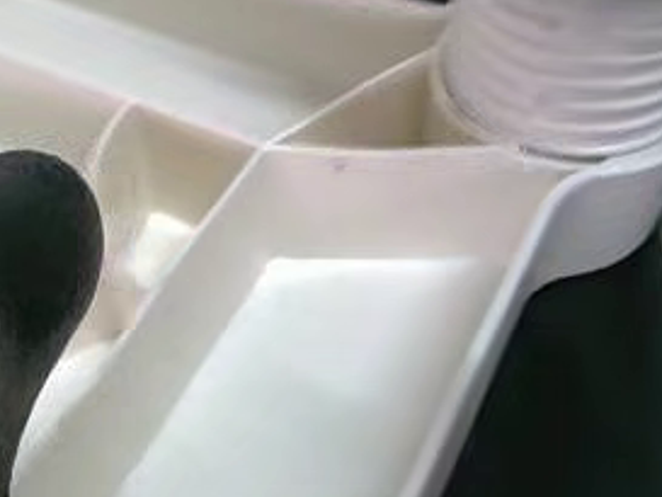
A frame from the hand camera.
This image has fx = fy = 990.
Camera-to-pixel <103, 423> range, in cm? Just the number.
18.7
What is the direct line distance between pixel <529, 389> and pixel <377, 233>, in cm? Just the number.
4.4
From this vantage point, how far off is pixel <527, 270>, in cm? Just the number.
19.3
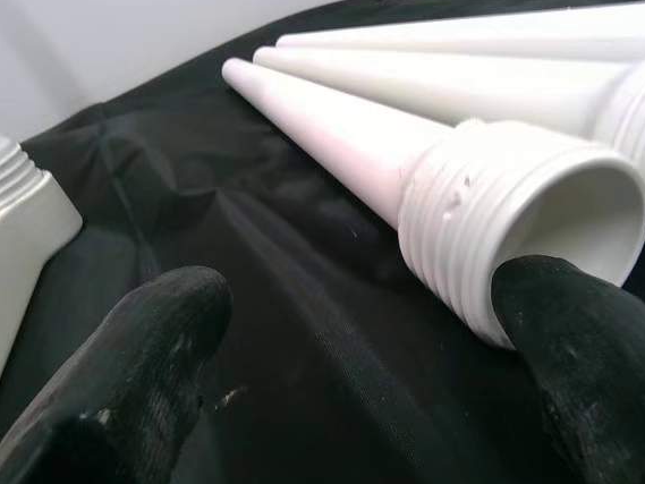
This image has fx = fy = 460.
Camera-to-pixel <475, 230> range, in cm? Just the number.
9.8
What is the direct line distance between pixel <408, 447> and pixel <475, 230>, in cm? Just the number.
5.4
From this vantage point, how far off is pixel <325, 334>, in cm? Just the number.
14.8
